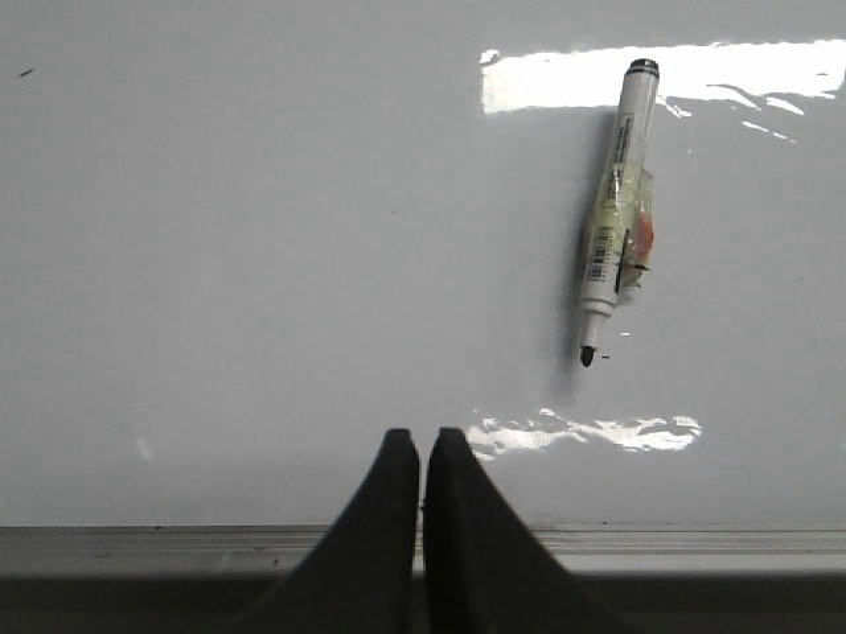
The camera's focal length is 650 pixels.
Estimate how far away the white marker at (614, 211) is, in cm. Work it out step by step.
Physical size ≈ 13.2 cm
Endpoints: (581, 357), (649, 60)
Apparent size = √((649 − 581)² + (357 − 60)²) = 305 px
Distance from the camera = focal length × physical size ÷ apparent size = 650 × 13.2 ÷ 305 = 28.1 cm
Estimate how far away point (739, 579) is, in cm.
25.1
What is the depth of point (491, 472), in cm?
26.3
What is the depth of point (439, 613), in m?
0.087
